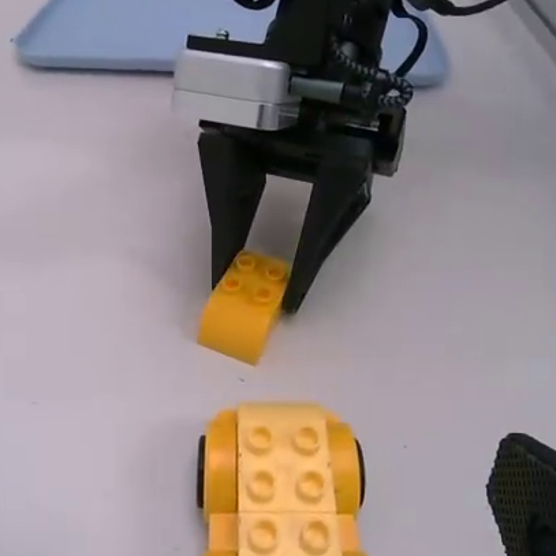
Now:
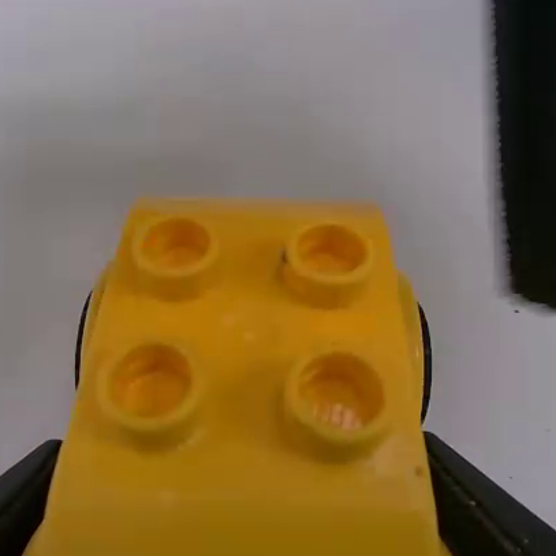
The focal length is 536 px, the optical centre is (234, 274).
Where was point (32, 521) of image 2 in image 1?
on the gripper
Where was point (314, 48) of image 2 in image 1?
hidden
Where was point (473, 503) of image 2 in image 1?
on the gripper
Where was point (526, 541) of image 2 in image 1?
on the gripper
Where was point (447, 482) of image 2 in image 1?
on the gripper
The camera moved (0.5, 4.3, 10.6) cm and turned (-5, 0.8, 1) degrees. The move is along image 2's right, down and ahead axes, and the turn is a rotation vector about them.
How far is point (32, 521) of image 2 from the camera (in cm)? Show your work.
Match in image 1: it moves with the camera, so can't triangulate
Estimated depth ≈ 7.4 cm
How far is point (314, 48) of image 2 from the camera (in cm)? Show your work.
Match in image 1: hidden, so can't triangulate
Estimated depth ≈ 20.3 cm
